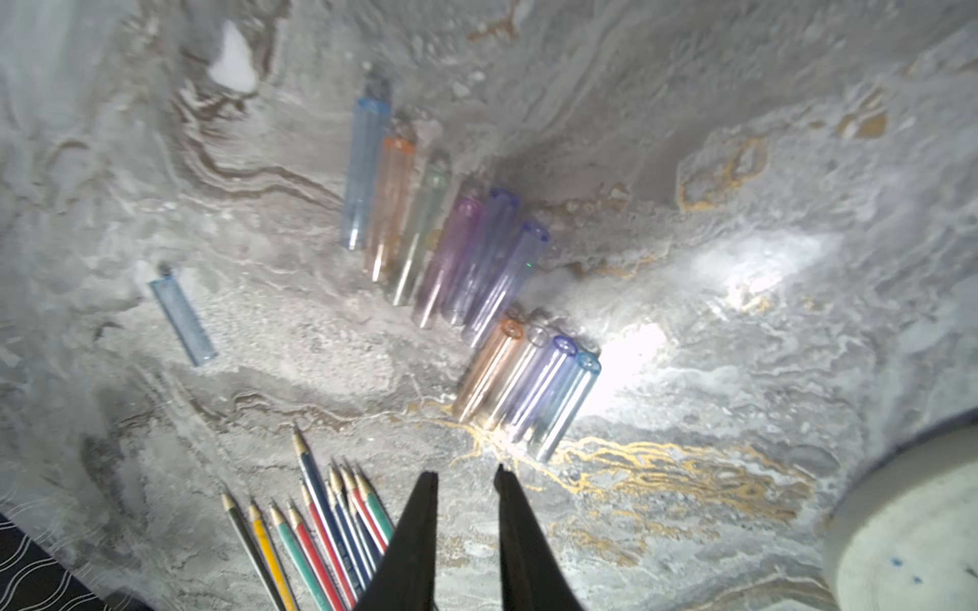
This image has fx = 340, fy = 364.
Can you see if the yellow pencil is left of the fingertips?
yes

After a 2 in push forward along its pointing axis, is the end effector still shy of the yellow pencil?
yes

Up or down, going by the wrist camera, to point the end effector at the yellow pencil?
down

